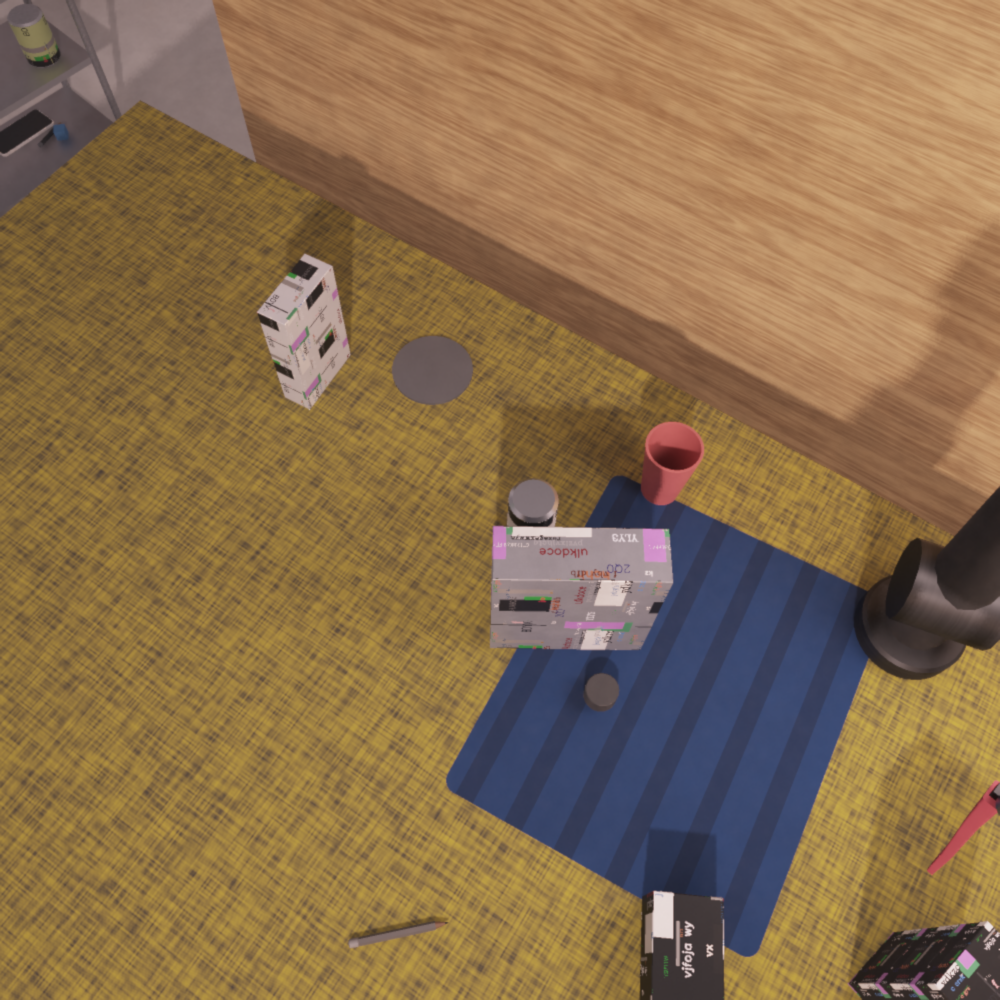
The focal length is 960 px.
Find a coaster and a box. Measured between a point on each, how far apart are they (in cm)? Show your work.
Coaster: at (432, 370), depth ~ 123.9 cm
Box: at (577, 586), depth ~ 90.6 cm
Difference in the image plane ~ 29.7 cm
Depth difference = 123.9 - 90.6 = 33.3 cm
Distance = sqrt(difference in the image plane**2 + depth difference**2) = sqrt(29.7**2 + 33.3**2) = 44.6 cm
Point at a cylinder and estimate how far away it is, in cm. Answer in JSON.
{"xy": [601, 692], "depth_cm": 103.1}
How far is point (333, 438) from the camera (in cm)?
119.6
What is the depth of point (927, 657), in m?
1.046
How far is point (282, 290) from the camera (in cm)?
107.8
